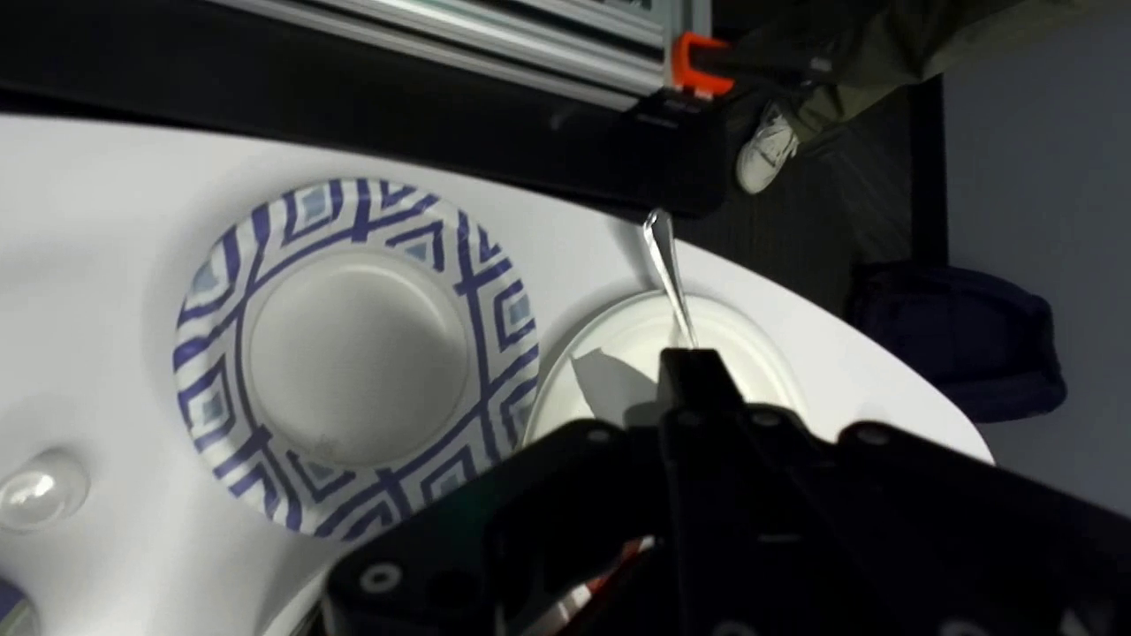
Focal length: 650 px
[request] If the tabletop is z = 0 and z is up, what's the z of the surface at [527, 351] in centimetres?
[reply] approx. 3.5 centimetres
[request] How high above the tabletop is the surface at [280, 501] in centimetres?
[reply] approx. 3.6 centimetres
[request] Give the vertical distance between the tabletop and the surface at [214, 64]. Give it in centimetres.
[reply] approx. 0.0 centimetres
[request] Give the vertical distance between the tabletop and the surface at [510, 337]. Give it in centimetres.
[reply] approx. 2.9 centimetres
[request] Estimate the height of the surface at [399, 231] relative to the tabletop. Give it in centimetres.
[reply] approx. 1.9 centimetres
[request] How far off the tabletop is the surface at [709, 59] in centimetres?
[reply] approx. 4.9 centimetres
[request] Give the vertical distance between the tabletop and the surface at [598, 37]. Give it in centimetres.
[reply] approx. 3.7 centimetres
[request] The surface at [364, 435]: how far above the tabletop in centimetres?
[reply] approx. 0.0 centimetres
